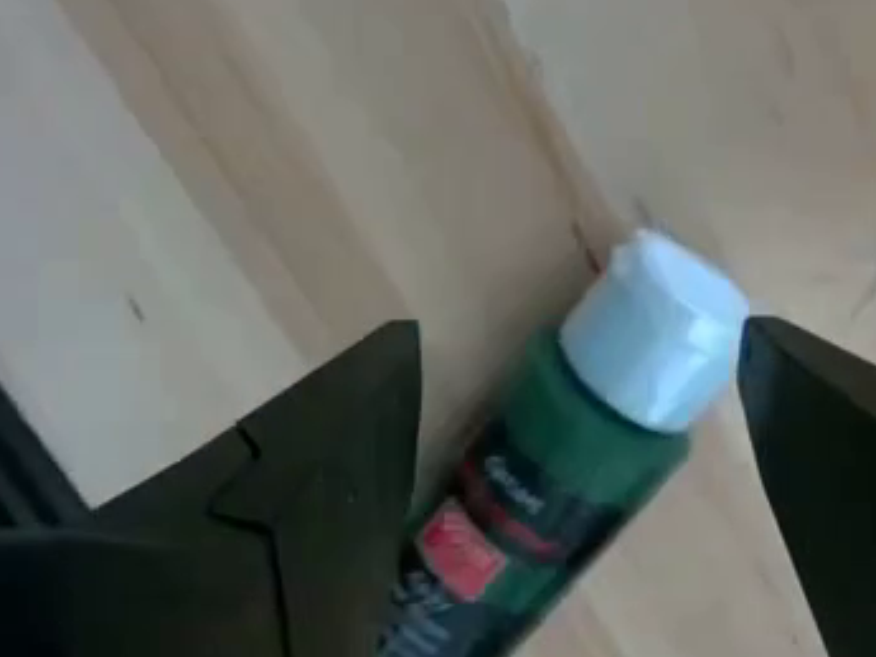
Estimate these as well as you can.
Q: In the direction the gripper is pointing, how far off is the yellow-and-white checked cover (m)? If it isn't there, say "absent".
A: absent
Q: How far do you have to raise or lower the gripper, in its own frame, to point straight at the green paint bottle at (x=564, y=470) (m)? If it isn't there, say "absent".
A: 0.031 meters down.
Q: Find the white cap. Give the pixel, then the depth in m. If it isn't there, say "absent".
A: (x=658, y=323), 0.134 meters
